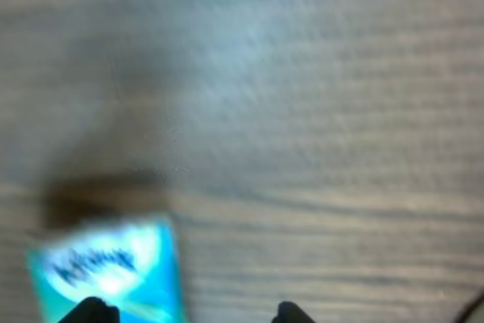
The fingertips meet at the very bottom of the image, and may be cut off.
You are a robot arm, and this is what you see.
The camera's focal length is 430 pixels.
Q: how far is the mint green plastic pack located at <112, 263> in front of gripper along the direction its pointing
1) 2 inches 2) 1 inch
A: 1) 2 inches
Q: Could you work out how far sideways the hand needs to shift to line up with the mint green plastic pack located at <112, 263>?
1) 1 inch right 2) 1 inch left
A: 2) 1 inch left
